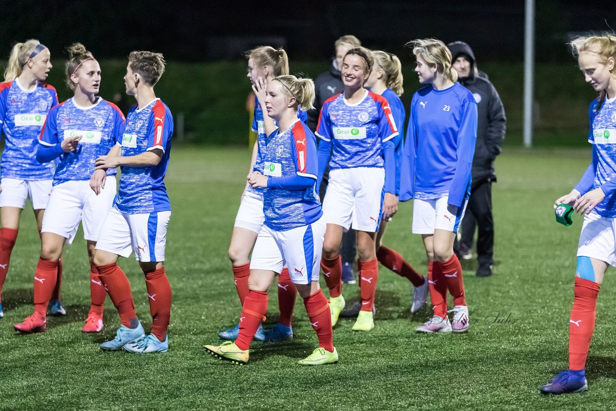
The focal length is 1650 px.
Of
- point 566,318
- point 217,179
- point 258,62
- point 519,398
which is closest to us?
point 519,398

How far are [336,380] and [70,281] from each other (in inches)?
260

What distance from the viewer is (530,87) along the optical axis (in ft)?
174

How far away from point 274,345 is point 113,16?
6836 centimetres

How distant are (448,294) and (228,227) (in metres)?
8.05

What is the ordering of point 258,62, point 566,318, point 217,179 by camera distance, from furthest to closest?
1. point 217,179
2. point 566,318
3. point 258,62

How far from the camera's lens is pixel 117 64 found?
242 feet

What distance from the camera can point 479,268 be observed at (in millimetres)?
15944

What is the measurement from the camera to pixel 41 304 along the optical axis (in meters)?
11.4

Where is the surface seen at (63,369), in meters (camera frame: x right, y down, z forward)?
(-1.44, 0.96, 9.69)

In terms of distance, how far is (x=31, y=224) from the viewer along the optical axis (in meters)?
22.4

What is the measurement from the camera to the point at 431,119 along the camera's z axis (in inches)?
438

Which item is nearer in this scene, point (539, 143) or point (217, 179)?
point (217, 179)

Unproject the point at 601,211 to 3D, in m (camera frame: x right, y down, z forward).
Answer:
(1.51, 0.03, 8.48)

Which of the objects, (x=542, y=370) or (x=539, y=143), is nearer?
(x=542, y=370)

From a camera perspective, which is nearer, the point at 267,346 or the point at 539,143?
the point at 267,346

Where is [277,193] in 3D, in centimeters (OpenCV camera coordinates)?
(-18, -7, 948)

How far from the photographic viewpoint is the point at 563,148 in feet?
179

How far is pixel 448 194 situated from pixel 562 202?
2604 mm

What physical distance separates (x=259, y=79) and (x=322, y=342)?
1.72 metres

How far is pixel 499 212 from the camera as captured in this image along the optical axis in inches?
989

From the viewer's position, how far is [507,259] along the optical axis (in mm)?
17561

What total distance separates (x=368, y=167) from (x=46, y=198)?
2553mm
